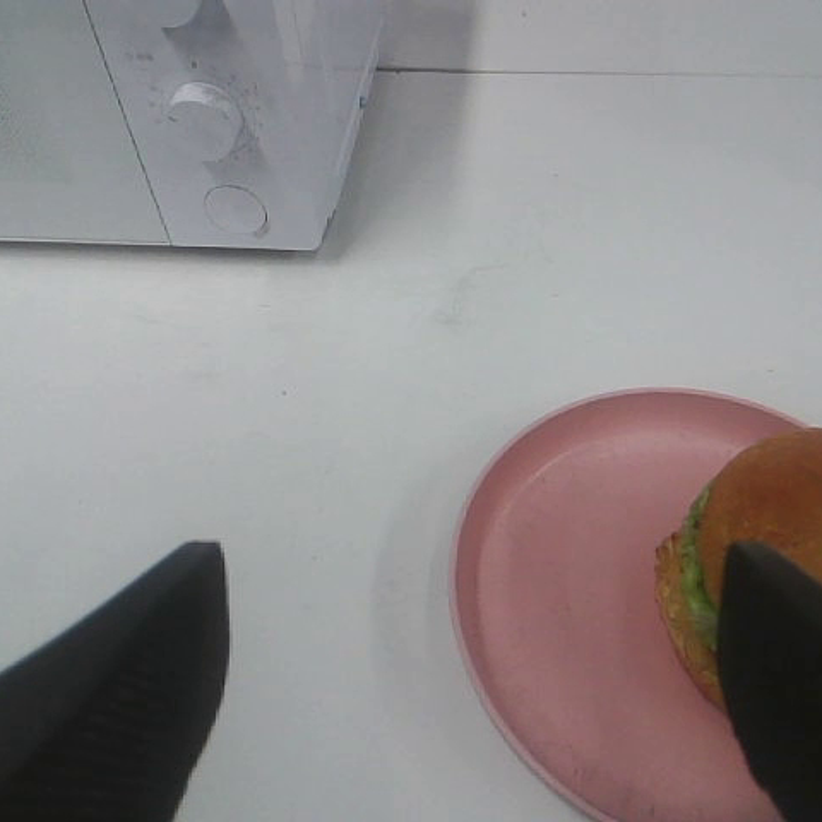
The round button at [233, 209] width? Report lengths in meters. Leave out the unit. 0.035
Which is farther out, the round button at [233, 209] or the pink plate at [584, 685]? round button
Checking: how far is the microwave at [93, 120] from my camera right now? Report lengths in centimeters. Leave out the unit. 46.6
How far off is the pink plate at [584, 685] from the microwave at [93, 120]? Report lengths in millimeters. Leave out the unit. 383
